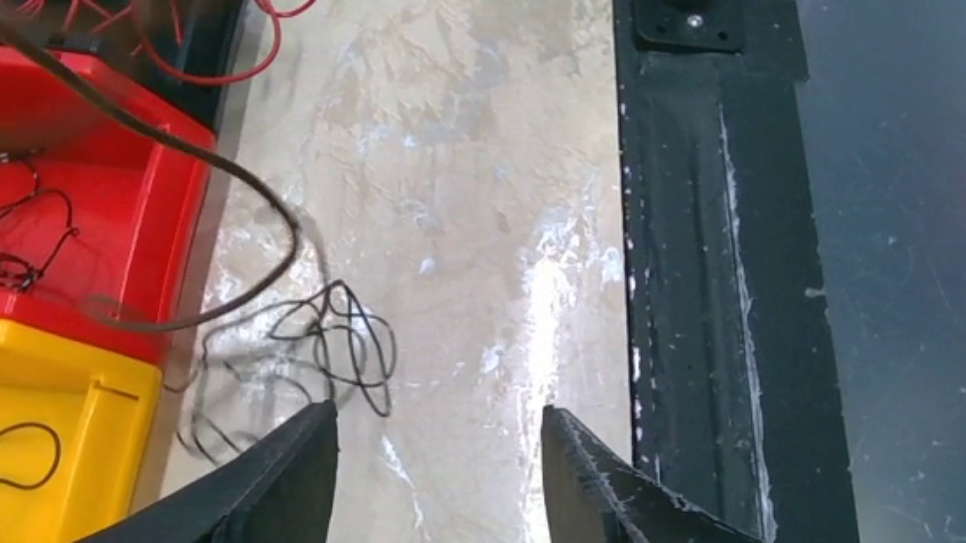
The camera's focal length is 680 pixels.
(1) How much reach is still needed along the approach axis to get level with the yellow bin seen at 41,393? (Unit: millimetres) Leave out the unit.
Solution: 100
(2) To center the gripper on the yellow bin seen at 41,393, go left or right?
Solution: left
